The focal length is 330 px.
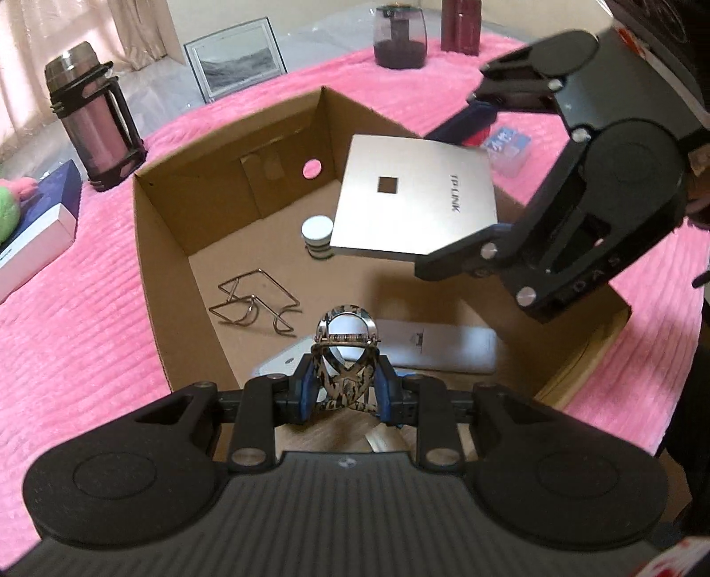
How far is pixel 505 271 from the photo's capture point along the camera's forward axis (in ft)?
0.409

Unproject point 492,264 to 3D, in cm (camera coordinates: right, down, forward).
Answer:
(6.1, -0.7, 13.0)

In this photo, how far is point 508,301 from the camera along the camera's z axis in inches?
9.02

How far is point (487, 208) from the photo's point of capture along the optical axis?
0.170 m

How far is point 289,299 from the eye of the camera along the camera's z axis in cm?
30.9

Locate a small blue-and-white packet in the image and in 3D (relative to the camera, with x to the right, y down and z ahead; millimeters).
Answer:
[508,147], at (216, -179, 379)

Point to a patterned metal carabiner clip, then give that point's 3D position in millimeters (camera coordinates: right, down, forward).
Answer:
[346, 350], at (0, 30, 143)

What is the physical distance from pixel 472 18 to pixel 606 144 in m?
0.863

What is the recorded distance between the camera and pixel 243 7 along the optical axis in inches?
35.72

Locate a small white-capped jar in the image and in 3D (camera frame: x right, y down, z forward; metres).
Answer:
(317, 235), at (-0.027, -0.043, 0.308)

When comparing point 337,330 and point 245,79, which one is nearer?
point 337,330

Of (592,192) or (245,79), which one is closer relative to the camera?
(592,192)

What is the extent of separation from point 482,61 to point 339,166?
0.630 meters

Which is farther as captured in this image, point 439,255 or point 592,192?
point 439,255

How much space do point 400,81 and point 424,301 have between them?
50.8 cm

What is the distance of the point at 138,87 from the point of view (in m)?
0.909

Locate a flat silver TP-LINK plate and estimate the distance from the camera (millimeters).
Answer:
(412, 204), 171 millimeters

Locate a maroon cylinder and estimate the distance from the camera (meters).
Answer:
[461,19], 0.632 meters

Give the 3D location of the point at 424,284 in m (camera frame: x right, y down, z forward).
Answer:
(0.071, 0.003, 0.300)

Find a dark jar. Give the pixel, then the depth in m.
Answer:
[399, 35], 0.583 m

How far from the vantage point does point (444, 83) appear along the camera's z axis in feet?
1.828

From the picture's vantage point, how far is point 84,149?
0.423 m

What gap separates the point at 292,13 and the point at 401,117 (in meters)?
1.056
